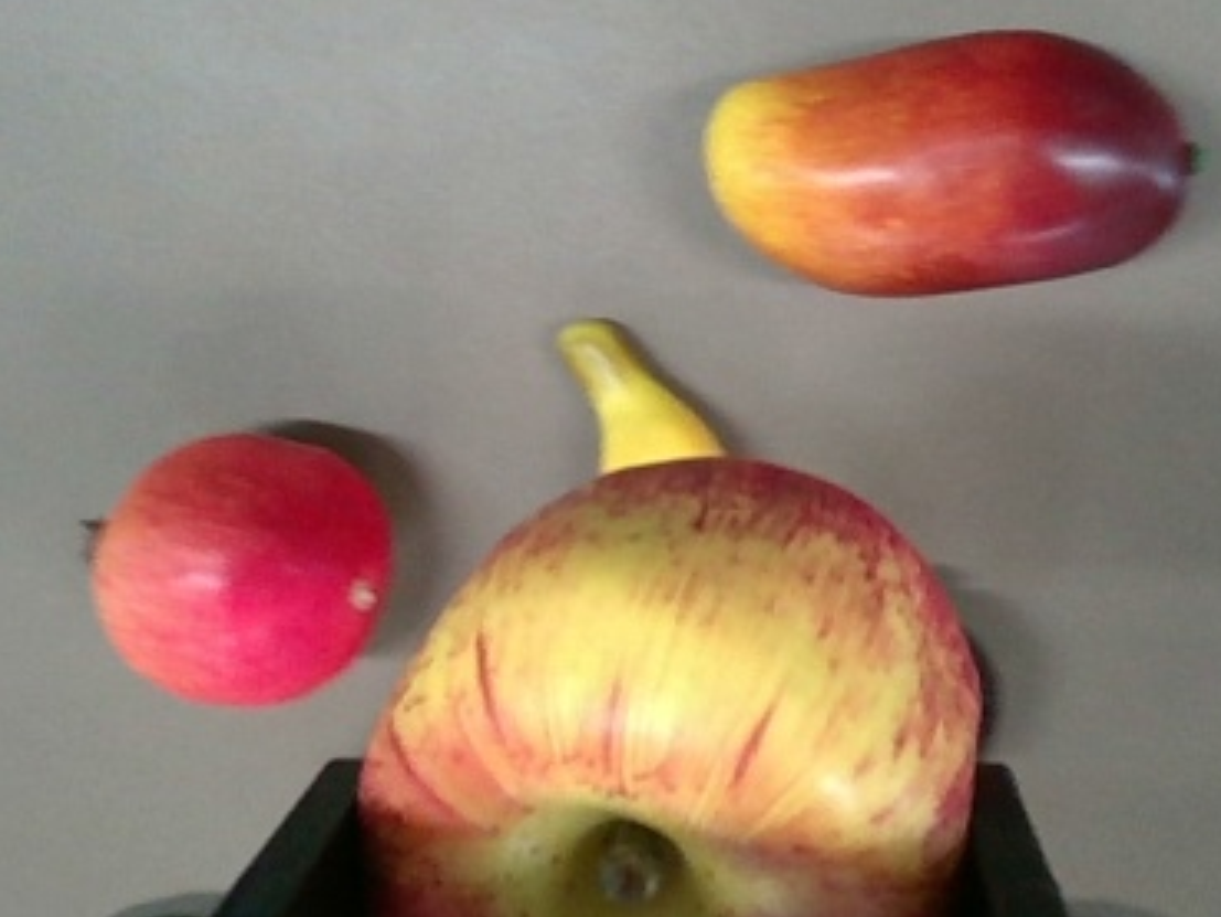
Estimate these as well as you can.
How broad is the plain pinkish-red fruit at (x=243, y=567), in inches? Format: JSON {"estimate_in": 3.1}
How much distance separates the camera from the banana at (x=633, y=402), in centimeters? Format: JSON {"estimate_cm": 36.3}
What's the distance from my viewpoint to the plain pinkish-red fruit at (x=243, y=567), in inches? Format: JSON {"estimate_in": 13.2}
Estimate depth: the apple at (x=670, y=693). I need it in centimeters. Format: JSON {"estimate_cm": 12.2}
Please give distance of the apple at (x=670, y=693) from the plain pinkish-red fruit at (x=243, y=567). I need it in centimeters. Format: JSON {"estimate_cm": 24.8}
